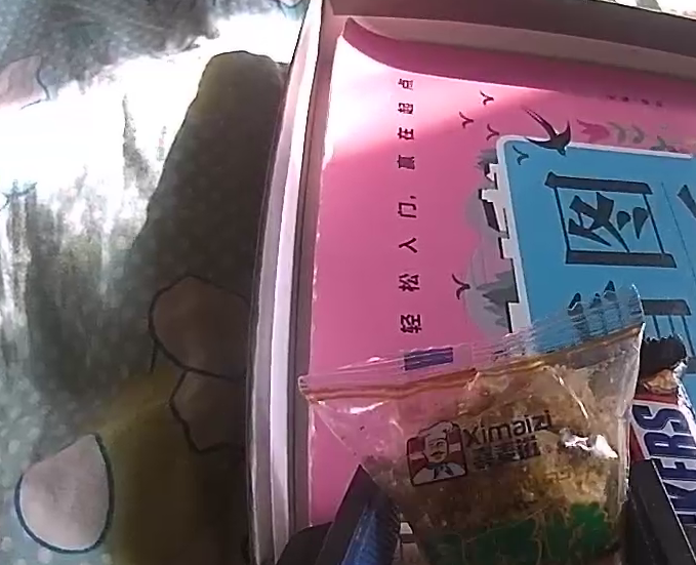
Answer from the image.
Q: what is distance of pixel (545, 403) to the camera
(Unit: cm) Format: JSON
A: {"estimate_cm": 10.2}
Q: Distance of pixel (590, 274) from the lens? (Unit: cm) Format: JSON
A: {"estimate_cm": 17.6}
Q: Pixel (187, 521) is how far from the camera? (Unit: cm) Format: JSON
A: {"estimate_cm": 12.9}
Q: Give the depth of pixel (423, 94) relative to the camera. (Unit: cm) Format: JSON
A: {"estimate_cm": 21.5}
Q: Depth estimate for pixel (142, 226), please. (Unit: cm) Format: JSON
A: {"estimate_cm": 17.5}
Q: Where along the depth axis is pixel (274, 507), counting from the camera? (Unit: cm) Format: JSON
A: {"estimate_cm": 11.6}
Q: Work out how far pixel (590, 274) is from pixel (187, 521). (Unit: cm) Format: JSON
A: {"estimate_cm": 12.9}
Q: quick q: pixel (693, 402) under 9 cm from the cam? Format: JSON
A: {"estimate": false}
